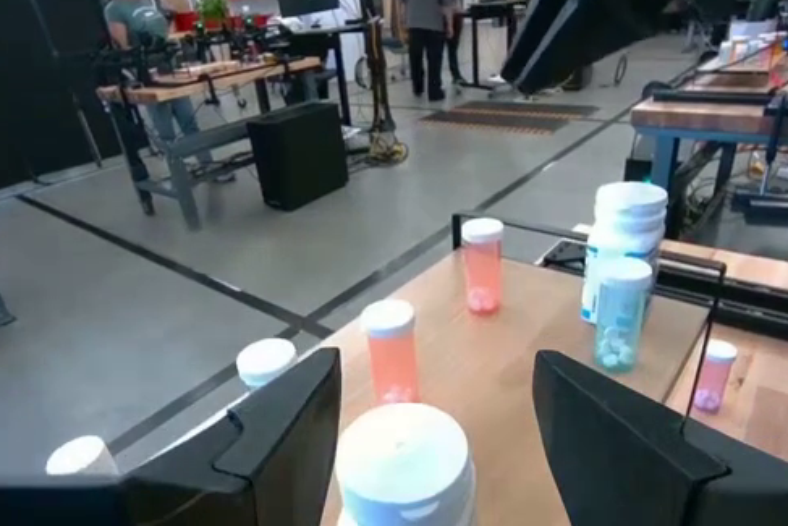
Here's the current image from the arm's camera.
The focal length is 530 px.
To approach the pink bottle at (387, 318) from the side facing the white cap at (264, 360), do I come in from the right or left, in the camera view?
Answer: left
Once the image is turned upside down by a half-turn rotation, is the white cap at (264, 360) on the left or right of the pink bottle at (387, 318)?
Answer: right
